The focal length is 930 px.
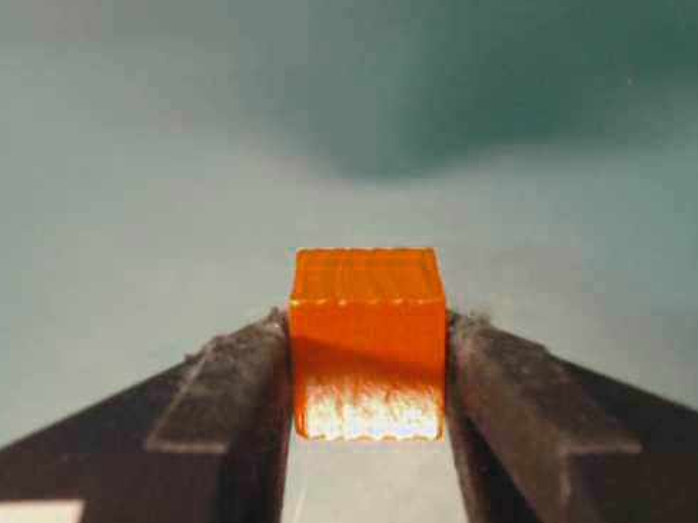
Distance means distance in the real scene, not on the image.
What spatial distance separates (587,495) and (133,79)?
0.129 metres

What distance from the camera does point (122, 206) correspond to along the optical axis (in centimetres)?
19.1

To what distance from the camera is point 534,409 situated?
10.2 centimetres

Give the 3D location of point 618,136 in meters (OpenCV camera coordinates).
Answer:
(0.052, -0.024, 0.183)

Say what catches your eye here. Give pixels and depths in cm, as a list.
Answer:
- orange block (368, 327): 13.2 cm

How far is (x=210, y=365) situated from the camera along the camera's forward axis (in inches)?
4.62

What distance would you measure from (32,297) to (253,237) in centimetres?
5.1

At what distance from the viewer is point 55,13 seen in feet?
0.573

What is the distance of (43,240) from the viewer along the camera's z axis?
0.194 meters

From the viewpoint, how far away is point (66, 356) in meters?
0.206

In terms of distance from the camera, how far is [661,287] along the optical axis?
0.643 ft

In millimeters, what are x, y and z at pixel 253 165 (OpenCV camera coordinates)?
(-19, -19, 187)

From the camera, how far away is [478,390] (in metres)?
0.125

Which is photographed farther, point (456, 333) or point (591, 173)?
point (591, 173)

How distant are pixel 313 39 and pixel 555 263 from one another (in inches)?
2.66

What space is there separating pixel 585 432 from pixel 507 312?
0.104 m

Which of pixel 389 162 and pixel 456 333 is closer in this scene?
pixel 456 333

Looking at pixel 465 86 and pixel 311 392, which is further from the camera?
pixel 465 86
